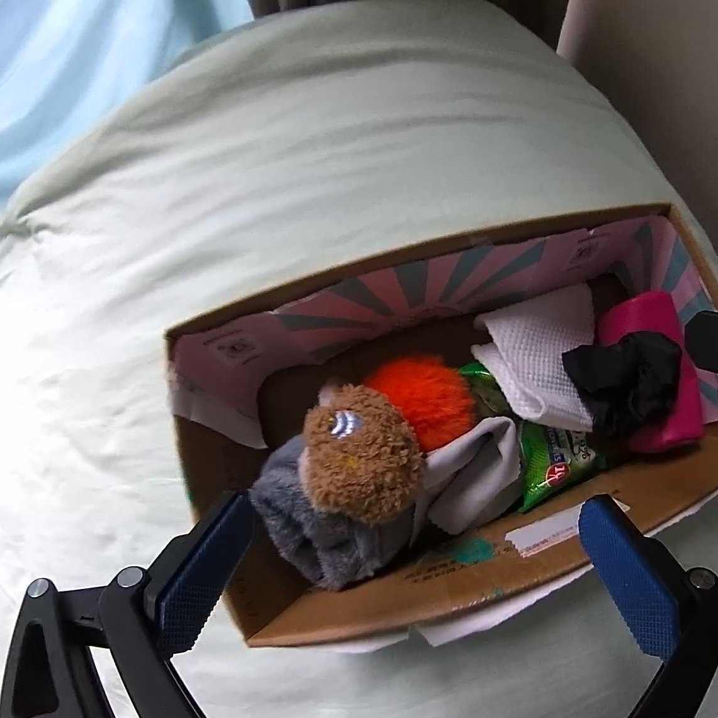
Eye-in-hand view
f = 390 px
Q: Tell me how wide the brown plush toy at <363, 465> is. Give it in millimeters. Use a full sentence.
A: The real-world width of the brown plush toy at <363, 465> is close to 58 millimeters.
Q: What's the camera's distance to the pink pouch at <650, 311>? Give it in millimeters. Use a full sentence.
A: The pink pouch at <650, 311> is at a depth of 209 millimeters.
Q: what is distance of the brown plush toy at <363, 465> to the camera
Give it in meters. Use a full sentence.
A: The brown plush toy at <363, 465> has a depth from the camera of 0.168 meters.
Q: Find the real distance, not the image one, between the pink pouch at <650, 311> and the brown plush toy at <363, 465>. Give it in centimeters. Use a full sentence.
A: The vector from the pink pouch at <650, 311> to the brown plush toy at <363, 465> has a length of 19.4 centimeters.
